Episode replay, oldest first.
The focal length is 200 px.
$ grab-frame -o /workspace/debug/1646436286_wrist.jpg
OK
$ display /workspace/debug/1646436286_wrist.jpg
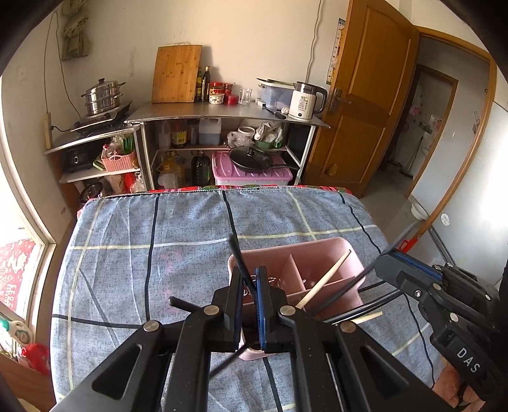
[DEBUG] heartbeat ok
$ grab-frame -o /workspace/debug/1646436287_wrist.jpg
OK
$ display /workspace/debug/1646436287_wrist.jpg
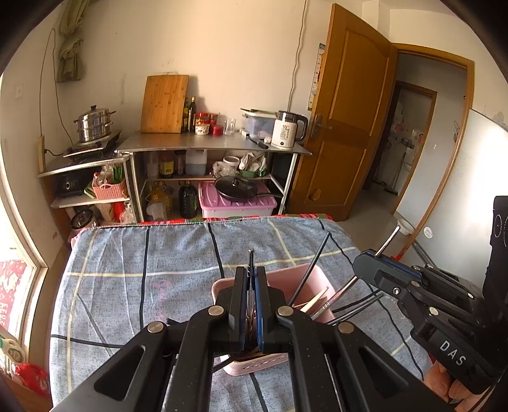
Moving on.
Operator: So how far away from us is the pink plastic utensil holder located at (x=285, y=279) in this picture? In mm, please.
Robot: Roughly 252 millimeters.
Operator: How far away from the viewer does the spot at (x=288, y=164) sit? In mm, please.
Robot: Maybe 1292 millimeters.
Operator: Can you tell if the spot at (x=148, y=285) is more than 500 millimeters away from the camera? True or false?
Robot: False.
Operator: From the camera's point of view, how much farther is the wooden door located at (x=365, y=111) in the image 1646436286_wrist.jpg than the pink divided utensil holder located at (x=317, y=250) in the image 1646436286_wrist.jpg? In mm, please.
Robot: Roughly 879 millimeters.
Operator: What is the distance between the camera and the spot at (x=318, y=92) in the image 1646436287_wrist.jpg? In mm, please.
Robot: About 1037 millimeters from the camera.
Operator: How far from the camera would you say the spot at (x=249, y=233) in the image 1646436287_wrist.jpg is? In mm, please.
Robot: It's about 490 millimeters away.
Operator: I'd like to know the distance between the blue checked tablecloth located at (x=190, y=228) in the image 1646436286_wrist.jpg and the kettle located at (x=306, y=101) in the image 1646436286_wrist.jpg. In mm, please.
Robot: The distance is about 995 millimeters.
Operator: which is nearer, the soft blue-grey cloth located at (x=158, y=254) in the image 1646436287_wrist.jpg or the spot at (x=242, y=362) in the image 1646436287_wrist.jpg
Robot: The spot at (x=242, y=362) in the image 1646436287_wrist.jpg, by the look of it.
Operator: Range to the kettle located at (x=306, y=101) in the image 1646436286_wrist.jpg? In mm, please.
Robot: Around 931 millimeters.
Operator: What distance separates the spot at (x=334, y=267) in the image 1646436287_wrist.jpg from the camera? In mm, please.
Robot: It's about 443 millimeters away.
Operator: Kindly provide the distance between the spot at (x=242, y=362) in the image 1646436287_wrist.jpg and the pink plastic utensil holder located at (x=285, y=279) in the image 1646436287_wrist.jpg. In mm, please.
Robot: ~124 millimeters
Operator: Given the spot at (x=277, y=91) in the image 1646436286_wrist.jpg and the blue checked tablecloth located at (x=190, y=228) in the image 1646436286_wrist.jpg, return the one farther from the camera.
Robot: Looks like the spot at (x=277, y=91) in the image 1646436286_wrist.jpg.
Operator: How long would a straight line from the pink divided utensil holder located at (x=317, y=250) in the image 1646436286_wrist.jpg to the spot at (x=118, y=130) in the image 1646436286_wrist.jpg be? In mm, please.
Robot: Approximately 1080 millimeters.
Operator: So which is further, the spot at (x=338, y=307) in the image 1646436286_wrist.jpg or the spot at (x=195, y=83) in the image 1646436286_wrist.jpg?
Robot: The spot at (x=195, y=83) in the image 1646436286_wrist.jpg, by depth.
